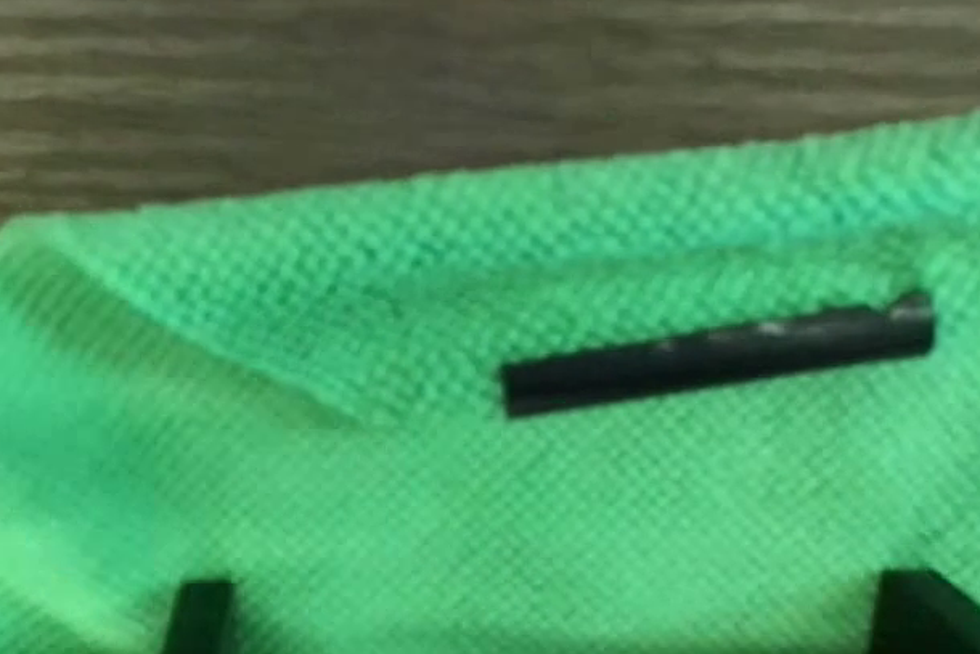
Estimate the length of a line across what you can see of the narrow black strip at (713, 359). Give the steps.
Actual size ~ 5.4 cm
Edge pixels: (502, 396), (937, 320)
Apparent size = sqrt((937 - 502)**2 + (396 - 320)**2) = 442 px
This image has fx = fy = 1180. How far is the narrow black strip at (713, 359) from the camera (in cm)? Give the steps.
Depth = focal length * actual size / apparent size = 1180 * 5.4 / 442 = 14.4 cm
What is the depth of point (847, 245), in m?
0.144
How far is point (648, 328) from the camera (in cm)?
14.7
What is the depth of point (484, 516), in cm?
15.2
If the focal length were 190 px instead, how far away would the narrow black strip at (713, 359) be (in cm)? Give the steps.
Depth = focal length * actual size / apparent size = 190 * 5.4 / 442 = 2.3 cm
